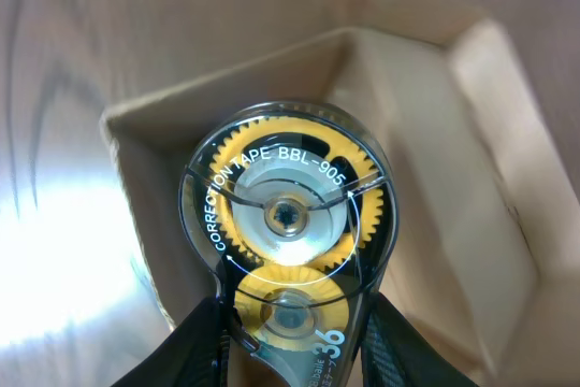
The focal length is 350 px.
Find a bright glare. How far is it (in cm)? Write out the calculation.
Position in the image: (45, 269)
Edge pixels: (22, 214), (57, 330)
Apparent size = sqrt((57 - 22)^2 + (330 - 214)^2) = 121 px
Real size ≈ 8.9 cm
Distance from the camera = focal length * real size / apparent size = 350 * 8.9 / 121 = 25.7 cm
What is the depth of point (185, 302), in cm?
18.2
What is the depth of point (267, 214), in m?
0.079
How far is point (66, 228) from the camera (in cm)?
25.7
